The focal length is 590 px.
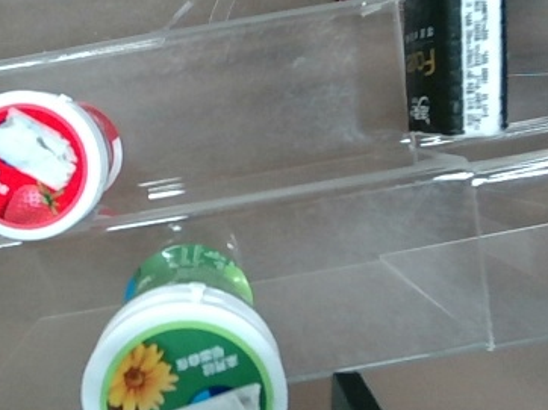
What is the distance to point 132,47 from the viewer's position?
0.28 m

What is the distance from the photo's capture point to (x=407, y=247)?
24.9 cm

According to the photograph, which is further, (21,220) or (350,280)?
(350,280)

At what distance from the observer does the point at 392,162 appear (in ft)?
0.99

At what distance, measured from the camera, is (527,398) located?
42.9 cm

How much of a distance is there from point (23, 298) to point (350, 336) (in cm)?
13.7

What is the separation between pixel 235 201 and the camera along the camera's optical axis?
23.8 cm

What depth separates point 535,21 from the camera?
377mm

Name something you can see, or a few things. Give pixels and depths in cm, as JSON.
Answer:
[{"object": "green gum", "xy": [183, 385], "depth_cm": 15.3}]

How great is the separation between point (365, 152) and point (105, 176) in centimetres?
14.6

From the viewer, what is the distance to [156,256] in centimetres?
22.2

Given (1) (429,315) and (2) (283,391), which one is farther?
(1) (429,315)

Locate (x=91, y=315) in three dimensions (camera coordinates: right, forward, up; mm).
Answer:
(-78, 243, -47)

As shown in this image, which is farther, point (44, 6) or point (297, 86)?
point (44, 6)

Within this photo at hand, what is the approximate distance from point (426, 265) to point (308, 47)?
0.12 m

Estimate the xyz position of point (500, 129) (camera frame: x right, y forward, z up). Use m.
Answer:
(0.093, 0.253, 0.032)

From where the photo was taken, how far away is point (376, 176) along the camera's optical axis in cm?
24.4

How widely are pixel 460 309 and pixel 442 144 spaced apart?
0.07 meters
